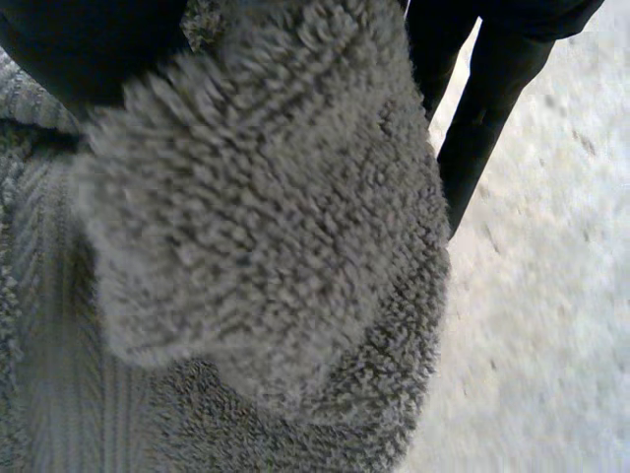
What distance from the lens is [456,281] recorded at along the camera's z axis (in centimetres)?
47.1
